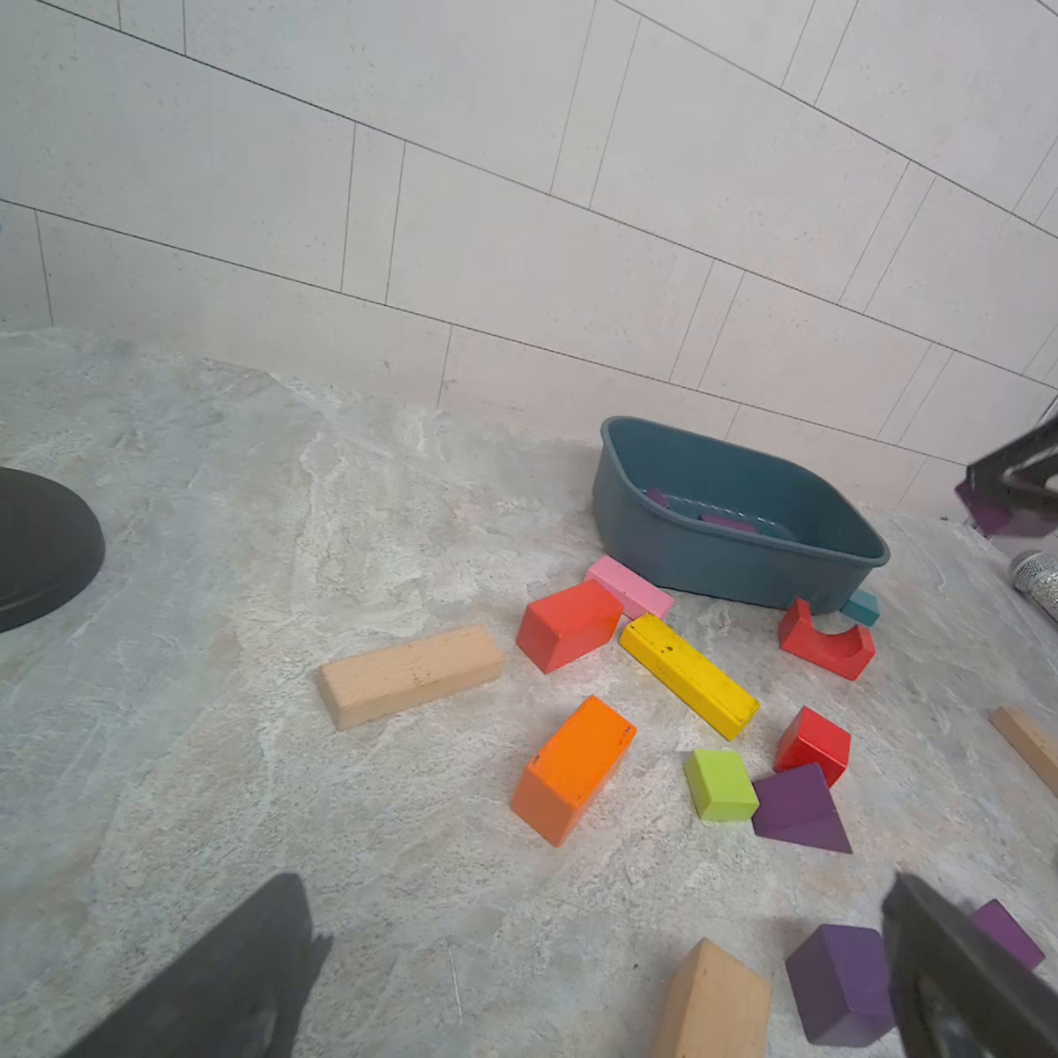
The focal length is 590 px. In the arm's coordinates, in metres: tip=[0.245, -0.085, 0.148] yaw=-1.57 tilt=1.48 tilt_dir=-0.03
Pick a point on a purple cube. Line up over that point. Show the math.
Purple cube: pixel (837, 967)
Going straight down, the gripper lands: below the picture
Gap right in the picture ≈ 0.145 m
Gap up in the picture ≈ 0.065 m
Picture right, in the arm's axes = (cos(yaw), sin(yaw)) = (cos(-1.57), sin(-1.57)) = (0.001, -1.000)
Picture up, in the arm's axes = (-sin(yaw), cos(yaw)) = (1.000, 0.001)
Move = gap right * picture right + gap up * picture up = 0.145 * (0.001, -1.000) + 0.065 * (1.000, 0.001) = (0.065, -0.145) m
Target = tip + move = (0.245, -0.085) + (0.065, -0.145) = (0.310, -0.230) m
Distance to move = sqrt(0.065^2 + (-0.145)^2) = 0.159 m
Already lined up (within 0.02 m)? 0.159 >= 0.02, so no
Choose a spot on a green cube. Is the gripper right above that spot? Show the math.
Green cube: pixel (725, 799)
Going straight down, the gripper lands: below the picture
Gap right in the picture ≈ 0.115 m
Gap up in the picture ≈ 0.143 m
Picture right, in the arm's axes = (cos(yaw), sin(yaw)) = (cos(-1.57), sin(-1.57)) = (0.001, -1.000)
Picture up, in the arm's axes = (-sin(yaw), cos(yaw)) = (1.000, 0.001)
Move = gap right * picture right + gap up * picture up = 0.115 * (0.001, -1.000) + 0.143 * (1.000, 0.001) = (0.143, -0.115) m
Target = tip + move = (0.245, -0.085) + (0.143, -0.115) = (0.388, -0.200) m
Distance to move = sqrt(0.143^2 + (-0.115)^2) = 0.184 m
Lined up (within 0.02 m)? 0.184 >= 0.02, so no
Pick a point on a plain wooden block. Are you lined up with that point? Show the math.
Plain wooden block: pixel (372, 685)
Going straight down, the gripper lands: below the picture
Gap right in the picture ≈ -0.072 m
Gap up in the picture ≈ 0.158 m
Picture right, in the arm's axes = (cos(yaw), sin(yaw)) = (cos(-1.57), sin(-1.57)) = (0.001, -1.000)
Picture up, in the arm's axes = (-sin(yaw), cos(yaw)) = (1.000, 0.001)
Move = gap right * picture right + gap up * picture up = -0.072 * (0.001, -1.000) + 0.158 * (1.000, 0.001) = (0.158, 0.072) m
Target = tip + move = (0.245, -0.085) + (0.158, 0.072) = (0.403, -0.013) m
Distance to move = sqrt(0.158^2 + 0.072^2) = 0.174 m
Lined up (within 0.02 m)? 0.174 >= 0.02, so no
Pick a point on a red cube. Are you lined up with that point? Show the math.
Red cube: pixel (813, 743)
Going straight down, the gripper lands: below the picture
Gap right in the picture ≈ 0.176 m
Gap up in the picture ≈ 0.185 m
Picture right, in the arm's axes = (cos(yaw), sin(yaw)) = (cos(-1.57), sin(-1.57)) = (0.001, -1.000)
Picture up, in the arm's axes = (-sin(yaw), cos(yaw)) = (1.000, 0.001)
Move = gap right * picture right + gap up * picture up = 0.176 * (0.001, -1.000) + 0.185 * (1.000, 0.001) = (0.185, -0.176) m
Target = tip + move = (0.245, -0.085) + (0.185, -0.176) = (0.430, -0.261) m
Distance to move = sqrt(0.185^2 + (-0.176)^2) = 0.255 m
Lined up (within 0.02 m)? 0.255 >= 0.02, so no
